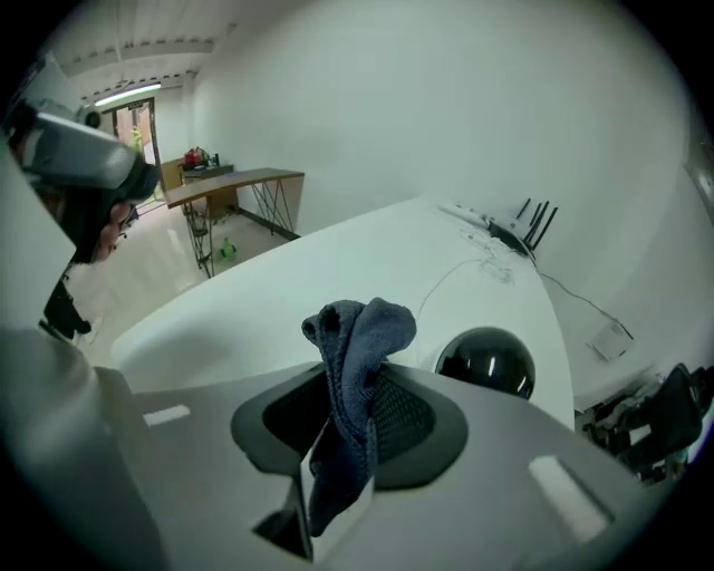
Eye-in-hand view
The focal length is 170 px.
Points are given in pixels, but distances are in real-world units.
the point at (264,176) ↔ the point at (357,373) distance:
1.42 m.
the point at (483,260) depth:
0.39 m.
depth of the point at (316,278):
0.26 m.
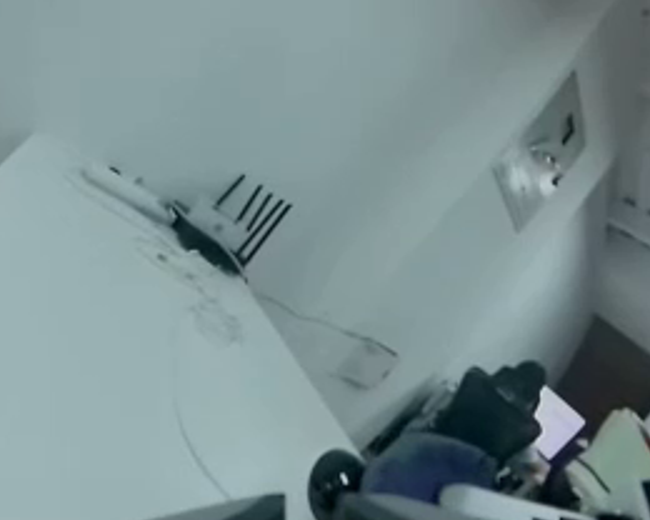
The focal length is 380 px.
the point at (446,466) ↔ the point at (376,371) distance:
1.42 m.
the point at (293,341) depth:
1.30 m.
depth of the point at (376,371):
1.59 m.
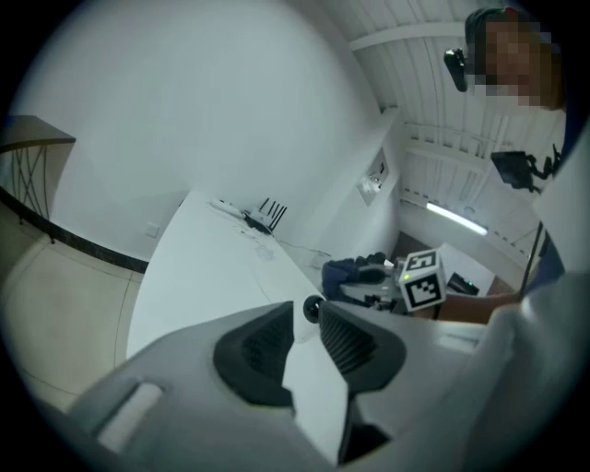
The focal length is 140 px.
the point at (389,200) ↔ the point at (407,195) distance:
0.85 m.
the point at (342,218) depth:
1.46 m.
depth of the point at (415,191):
2.55 m.
